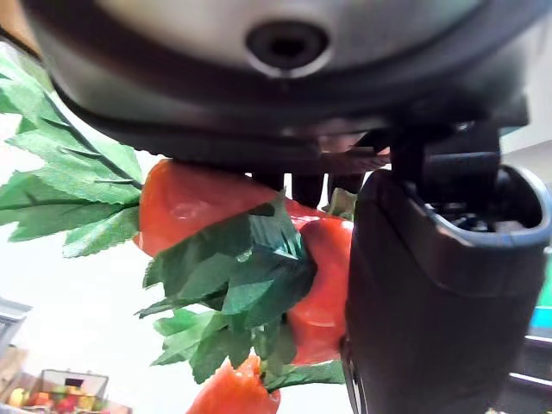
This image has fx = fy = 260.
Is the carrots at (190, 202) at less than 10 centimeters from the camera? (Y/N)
Y
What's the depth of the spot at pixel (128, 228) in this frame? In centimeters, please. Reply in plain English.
Close to 8.6 centimeters.
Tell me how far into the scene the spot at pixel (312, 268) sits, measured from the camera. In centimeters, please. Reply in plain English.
I'd say 8.3 centimeters.
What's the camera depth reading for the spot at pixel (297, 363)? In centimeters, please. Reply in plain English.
It's roughly 9.7 centimeters from the lens.
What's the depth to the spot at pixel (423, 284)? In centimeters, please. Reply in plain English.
Roughly 4.7 centimeters.
